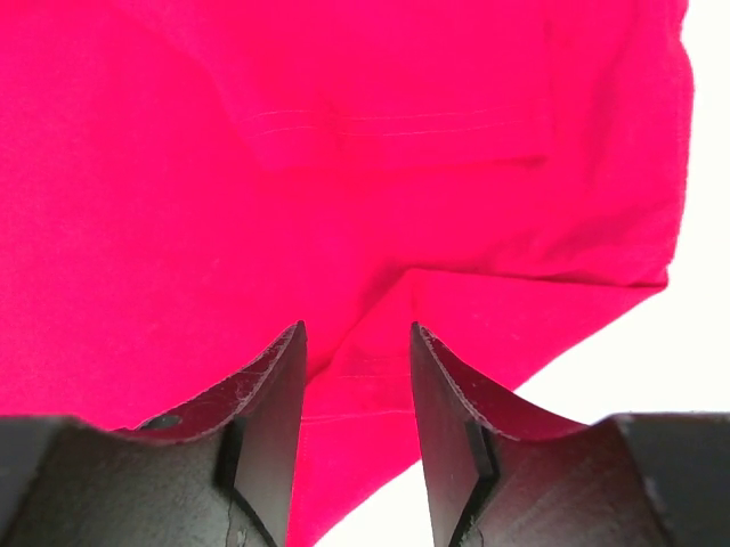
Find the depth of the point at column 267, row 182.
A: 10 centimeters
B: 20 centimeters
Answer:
B: 20 centimeters
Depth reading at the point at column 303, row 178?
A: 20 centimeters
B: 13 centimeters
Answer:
A: 20 centimeters
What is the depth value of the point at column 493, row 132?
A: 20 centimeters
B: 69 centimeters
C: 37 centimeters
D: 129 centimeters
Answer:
A: 20 centimeters
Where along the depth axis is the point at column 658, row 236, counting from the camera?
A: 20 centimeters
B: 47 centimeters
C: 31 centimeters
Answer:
A: 20 centimeters
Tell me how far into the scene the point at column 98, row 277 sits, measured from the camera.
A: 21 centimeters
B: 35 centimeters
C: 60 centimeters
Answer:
A: 21 centimeters
